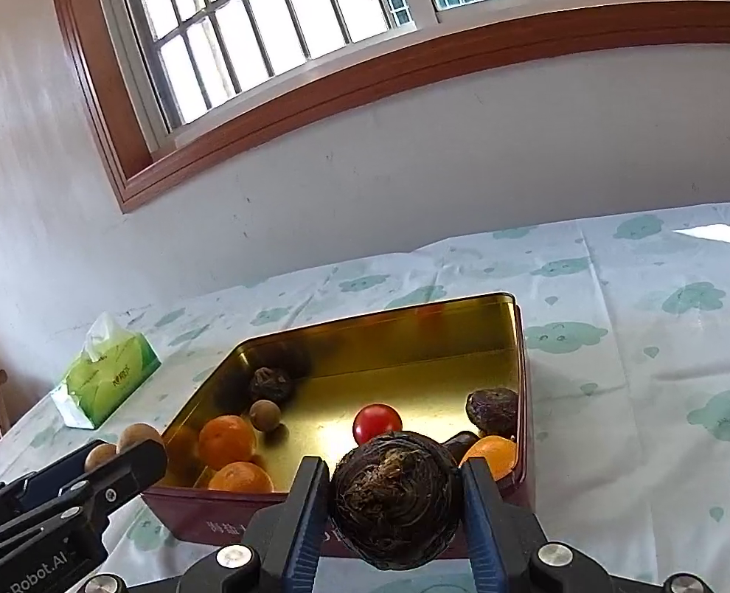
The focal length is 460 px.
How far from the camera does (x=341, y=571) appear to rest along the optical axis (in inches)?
7.63

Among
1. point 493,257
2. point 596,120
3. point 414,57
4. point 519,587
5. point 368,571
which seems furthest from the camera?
point 414,57

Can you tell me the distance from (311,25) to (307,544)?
3.322 ft

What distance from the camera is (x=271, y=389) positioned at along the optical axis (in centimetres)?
35.9

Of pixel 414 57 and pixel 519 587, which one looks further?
pixel 414 57

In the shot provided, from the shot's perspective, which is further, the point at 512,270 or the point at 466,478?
the point at 512,270

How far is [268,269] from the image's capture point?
2.911 feet

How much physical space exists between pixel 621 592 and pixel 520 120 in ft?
2.131

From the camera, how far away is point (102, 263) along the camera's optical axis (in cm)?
109.4

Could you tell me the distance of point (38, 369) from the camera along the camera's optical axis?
1607 mm

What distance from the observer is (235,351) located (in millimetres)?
374

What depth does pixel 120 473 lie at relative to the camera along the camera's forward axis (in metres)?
0.150

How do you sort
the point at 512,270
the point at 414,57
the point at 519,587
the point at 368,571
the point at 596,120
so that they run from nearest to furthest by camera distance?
the point at 519,587, the point at 368,571, the point at 512,270, the point at 596,120, the point at 414,57

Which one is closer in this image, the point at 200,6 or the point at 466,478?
the point at 466,478

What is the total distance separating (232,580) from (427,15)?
31.70 inches

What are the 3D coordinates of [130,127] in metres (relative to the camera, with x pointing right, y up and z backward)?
(-0.558, 0.417, -0.932)

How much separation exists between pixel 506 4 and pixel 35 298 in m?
1.676

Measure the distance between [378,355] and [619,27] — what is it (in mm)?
554

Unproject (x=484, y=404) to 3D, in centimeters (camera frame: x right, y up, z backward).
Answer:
(6.6, -5.9, -24.1)

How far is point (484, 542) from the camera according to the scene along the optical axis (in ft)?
0.255

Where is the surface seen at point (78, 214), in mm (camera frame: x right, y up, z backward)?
(-780, 247, -1050)

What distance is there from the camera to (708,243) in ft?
1.202

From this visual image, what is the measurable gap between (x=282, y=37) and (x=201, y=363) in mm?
762
